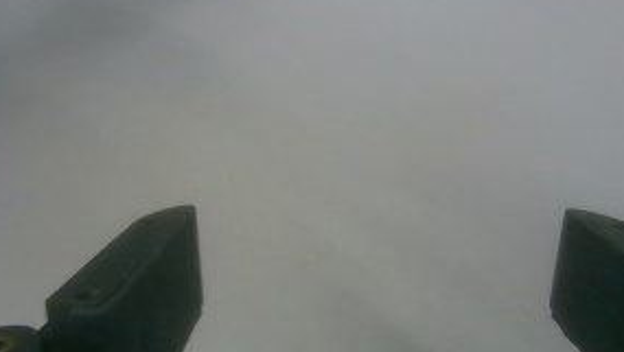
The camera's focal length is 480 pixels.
(1) Which is nearer in depth, the surface at [596, 138] or the surface at [399, 88]?
[a] the surface at [399, 88]
[b] the surface at [596, 138]
Solution: [b] the surface at [596, 138]
(2) Judging by depth only, is the surface at [327, 256] nearer to the viewer than the surface at [252, 42]?
[a] No
[b] Yes
Solution: [b] Yes
(3) Which object has the greater depth, the surface at [42, 215] or the surface at [237, 51]?
[a] the surface at [42, 215]
[b] the surface at [237, 51]
Solution: [b] the surface at [237, 51]
